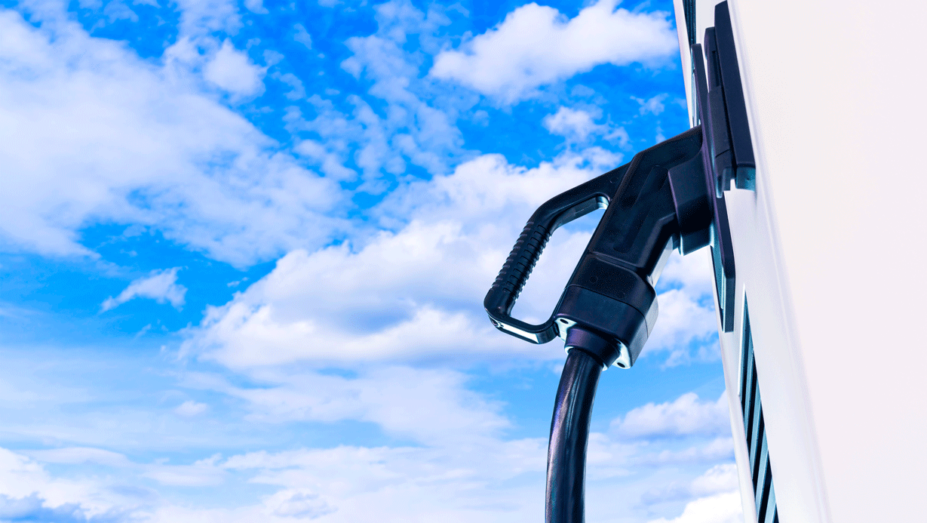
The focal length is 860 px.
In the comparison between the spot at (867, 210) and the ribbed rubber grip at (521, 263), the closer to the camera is the spot at (867, 210).
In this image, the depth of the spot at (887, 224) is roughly 47 cm.
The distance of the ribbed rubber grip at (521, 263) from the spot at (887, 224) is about 49 cm.
